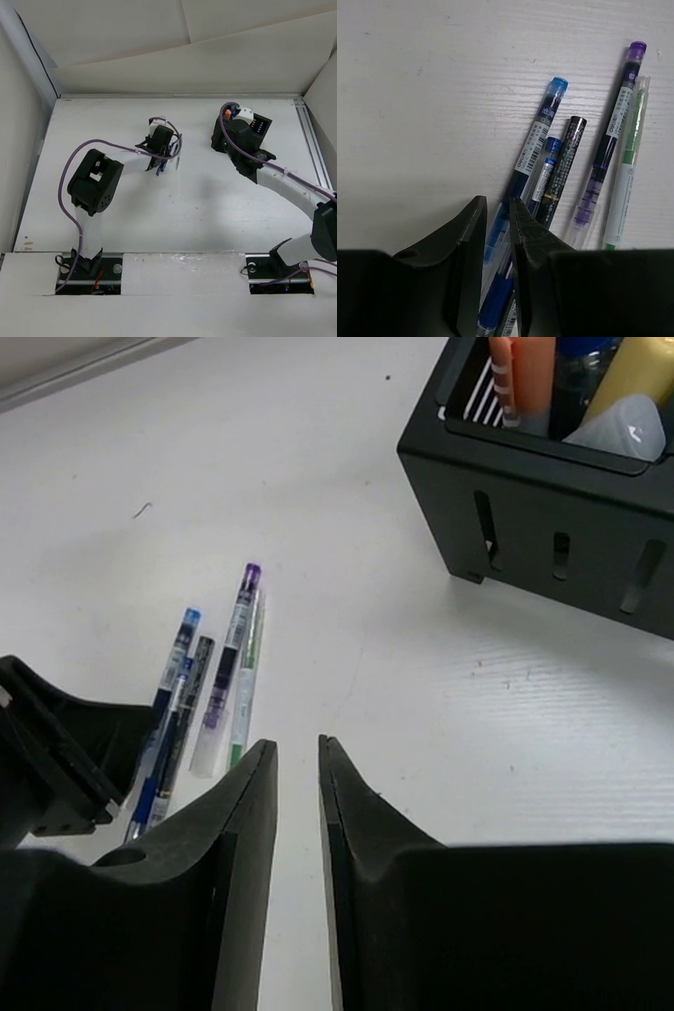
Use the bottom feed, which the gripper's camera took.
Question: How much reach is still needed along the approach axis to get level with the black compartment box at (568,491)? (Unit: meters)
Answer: approximately 0.079 meters

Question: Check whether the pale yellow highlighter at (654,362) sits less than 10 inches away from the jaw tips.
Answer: yes

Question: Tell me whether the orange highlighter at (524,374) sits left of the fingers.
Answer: no

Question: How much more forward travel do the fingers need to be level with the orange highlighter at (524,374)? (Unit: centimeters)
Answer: approximately 12.9 centimeters

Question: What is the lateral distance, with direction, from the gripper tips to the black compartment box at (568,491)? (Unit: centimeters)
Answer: right 8.7 centimeters

